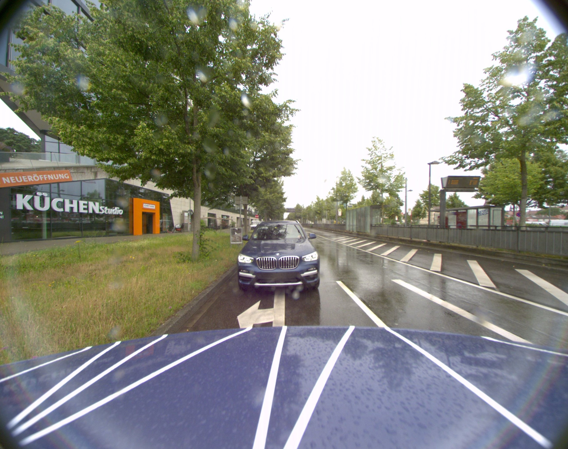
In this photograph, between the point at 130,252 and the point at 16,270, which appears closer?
the point at 16,270

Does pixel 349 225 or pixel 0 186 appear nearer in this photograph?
pixel 0 186

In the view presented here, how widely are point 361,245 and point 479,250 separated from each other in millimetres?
6343

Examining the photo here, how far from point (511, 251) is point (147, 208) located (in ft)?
94.7

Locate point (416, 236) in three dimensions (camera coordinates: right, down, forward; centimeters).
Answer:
(797, 58, 1215)

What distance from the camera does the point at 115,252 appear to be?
9113 millimetres

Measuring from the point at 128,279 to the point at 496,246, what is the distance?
479 inches

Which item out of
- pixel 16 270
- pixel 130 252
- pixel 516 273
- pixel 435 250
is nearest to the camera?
pixel 16 270

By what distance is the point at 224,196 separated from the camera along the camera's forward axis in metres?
16.5

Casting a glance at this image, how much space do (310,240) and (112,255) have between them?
744 centimetres

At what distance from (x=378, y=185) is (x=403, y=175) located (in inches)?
79.1

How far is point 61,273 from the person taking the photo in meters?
5.30

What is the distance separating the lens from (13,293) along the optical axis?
13.5 ft

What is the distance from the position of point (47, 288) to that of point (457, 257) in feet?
43.5

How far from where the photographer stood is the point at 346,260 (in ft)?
28.5

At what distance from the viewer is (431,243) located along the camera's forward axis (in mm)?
11367

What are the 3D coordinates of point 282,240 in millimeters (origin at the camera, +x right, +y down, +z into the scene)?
(-87, 446, 6341)

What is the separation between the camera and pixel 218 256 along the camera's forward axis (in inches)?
300

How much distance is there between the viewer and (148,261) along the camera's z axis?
301 inches

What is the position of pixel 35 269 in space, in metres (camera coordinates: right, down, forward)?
(-6.86, 1.19, 5.48)

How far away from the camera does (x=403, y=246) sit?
1225cm

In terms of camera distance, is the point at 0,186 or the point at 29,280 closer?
the point at 29,280

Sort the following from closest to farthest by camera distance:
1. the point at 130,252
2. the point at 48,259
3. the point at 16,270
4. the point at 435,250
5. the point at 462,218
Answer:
the point at 16,270, the point at 48,259, the point at 130,252, the point at 435,250, the point at 462,218
